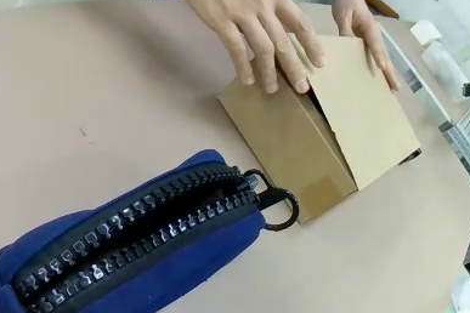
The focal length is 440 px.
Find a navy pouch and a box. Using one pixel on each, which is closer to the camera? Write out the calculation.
Navy pouch: at (89, 273), depth ≈ 22.6 cm
Box: at (324, 142), depth ≈ 44.1 cm
Depths: 22.6 < 44.1
Closer: navy pouch
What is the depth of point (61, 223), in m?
0.237
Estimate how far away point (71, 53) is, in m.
0.387
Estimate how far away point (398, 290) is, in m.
0.570
